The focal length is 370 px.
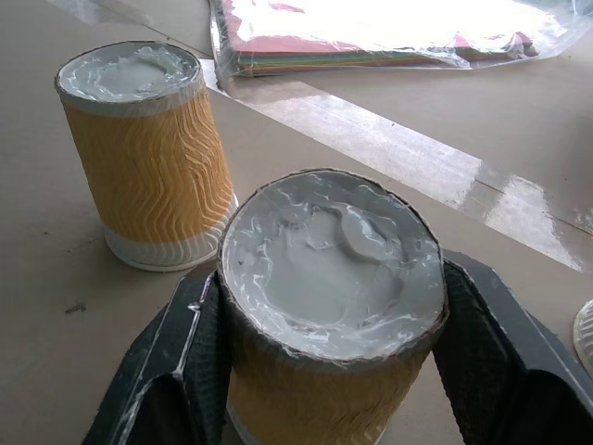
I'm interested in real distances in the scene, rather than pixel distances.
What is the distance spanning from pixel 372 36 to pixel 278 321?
31.3 cm

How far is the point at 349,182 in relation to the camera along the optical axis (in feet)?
0.329

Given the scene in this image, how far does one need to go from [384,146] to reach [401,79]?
0.100 meters

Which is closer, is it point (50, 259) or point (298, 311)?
point (298, 311)

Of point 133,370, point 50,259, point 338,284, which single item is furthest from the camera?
point 50,259

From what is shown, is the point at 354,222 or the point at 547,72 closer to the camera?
the point at 354,222

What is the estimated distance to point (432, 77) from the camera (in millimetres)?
319

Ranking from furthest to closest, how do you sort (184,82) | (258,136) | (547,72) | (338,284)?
1. (547,72)
2. (258,136)
3. (184,82)
4. (338,284)

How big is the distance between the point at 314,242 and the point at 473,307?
3.8 cm

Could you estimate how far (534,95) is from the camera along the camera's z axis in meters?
0.307

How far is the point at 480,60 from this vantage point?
0.338 m

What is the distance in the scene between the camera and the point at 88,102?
128 millimetres

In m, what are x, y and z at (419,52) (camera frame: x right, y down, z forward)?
(0.112, -0.152, 0.317)

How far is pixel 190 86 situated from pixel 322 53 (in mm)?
193

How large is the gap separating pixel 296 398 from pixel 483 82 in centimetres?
33.6

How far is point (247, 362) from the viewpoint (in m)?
0.083

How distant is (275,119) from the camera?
26.5 centimetres

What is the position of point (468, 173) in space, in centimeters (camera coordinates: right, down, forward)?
(11.5, -3.3, 23.6)

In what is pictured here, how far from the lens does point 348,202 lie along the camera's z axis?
9.7 centimetres

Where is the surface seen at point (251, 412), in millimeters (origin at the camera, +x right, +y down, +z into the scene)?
(-11, 51, 97)

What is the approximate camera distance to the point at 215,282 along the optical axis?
86 mm
